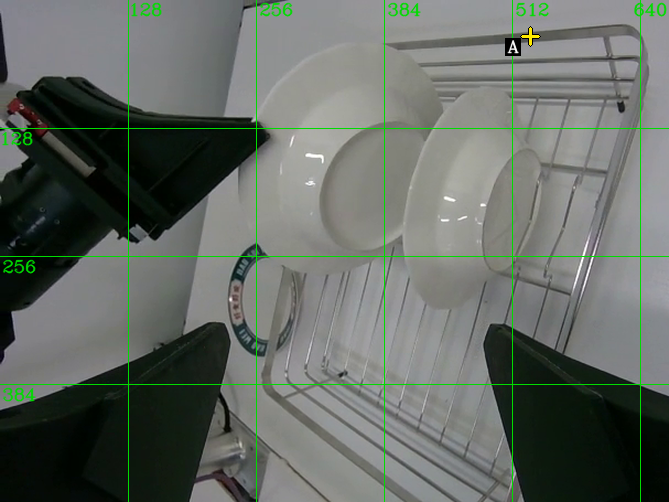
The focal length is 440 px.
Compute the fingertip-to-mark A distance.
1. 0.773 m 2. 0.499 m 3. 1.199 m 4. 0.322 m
4
